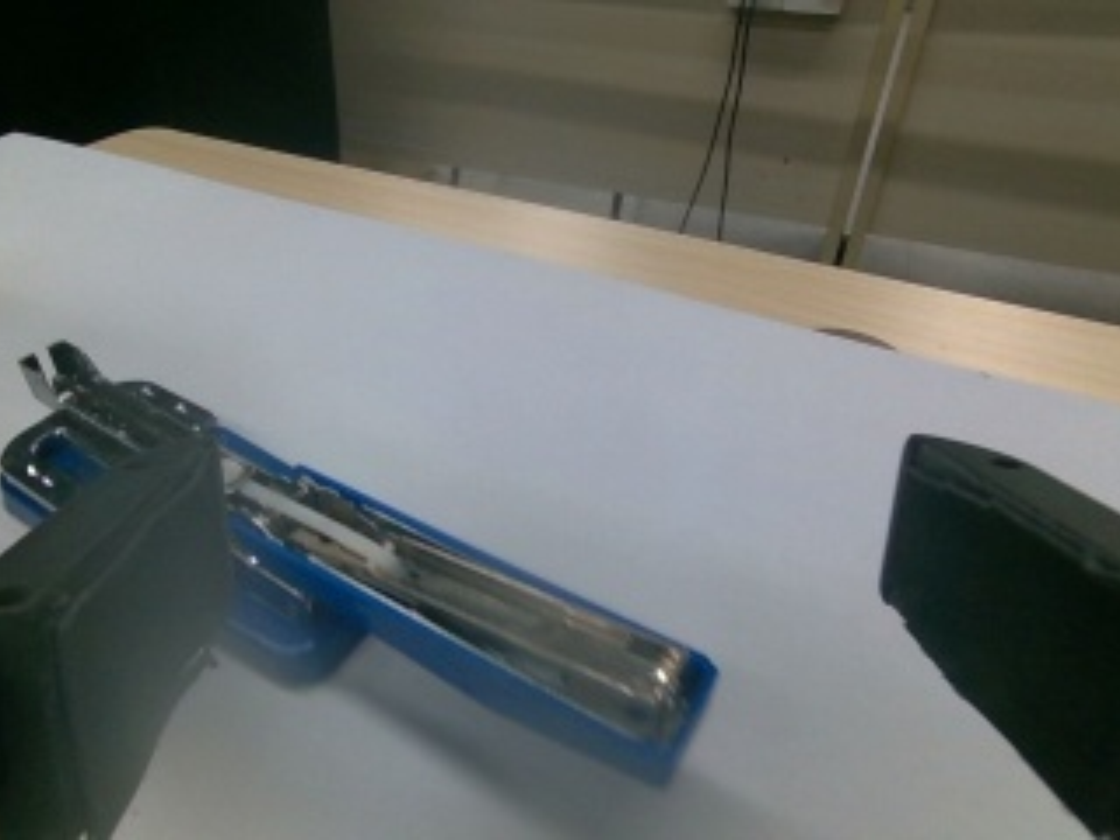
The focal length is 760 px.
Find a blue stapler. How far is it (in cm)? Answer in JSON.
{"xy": [348, 572], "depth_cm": 16.8}
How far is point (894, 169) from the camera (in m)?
1.247
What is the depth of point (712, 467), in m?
0.237
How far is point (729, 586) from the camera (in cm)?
20.1
